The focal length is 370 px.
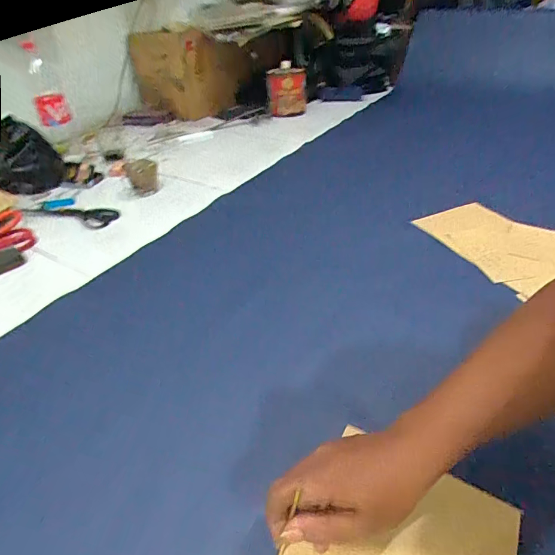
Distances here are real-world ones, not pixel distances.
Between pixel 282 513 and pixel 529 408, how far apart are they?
0.217 metres

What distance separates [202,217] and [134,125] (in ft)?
2.370

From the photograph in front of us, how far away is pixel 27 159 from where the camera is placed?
867 millimetres

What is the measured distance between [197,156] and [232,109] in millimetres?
393

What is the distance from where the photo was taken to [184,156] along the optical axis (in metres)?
1.223

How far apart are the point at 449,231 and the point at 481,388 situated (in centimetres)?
49.7

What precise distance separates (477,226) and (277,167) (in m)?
0.538

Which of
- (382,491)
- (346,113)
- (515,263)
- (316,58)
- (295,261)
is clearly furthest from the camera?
(316,58)

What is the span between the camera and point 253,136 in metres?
1.314

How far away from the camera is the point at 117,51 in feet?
3.922

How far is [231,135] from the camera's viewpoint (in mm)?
1292

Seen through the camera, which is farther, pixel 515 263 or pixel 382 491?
pixel 515 263

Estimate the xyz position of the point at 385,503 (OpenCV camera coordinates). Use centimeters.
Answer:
(8.2, 17.1, 28.3)

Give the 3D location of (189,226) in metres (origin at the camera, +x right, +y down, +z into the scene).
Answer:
(-0.193, -0.112, 0.816)

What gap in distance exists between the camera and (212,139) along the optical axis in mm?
1259

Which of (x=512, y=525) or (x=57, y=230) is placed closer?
(x=512, y=525)

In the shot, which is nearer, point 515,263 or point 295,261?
point 515,263

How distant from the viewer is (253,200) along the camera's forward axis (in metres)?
0.908

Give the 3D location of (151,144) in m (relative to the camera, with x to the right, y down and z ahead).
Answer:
(-0.383, -0.405, 1.137)

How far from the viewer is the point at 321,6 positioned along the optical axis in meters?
1.268

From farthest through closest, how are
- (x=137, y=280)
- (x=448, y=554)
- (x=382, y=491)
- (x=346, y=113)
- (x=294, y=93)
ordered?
(x=346, y=113) → (x=294, y=93) → (x=137, y=280) → (x=448, y=554) → (x=382, y=491)

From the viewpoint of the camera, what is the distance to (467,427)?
0.307m

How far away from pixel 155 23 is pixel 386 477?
169.6cm
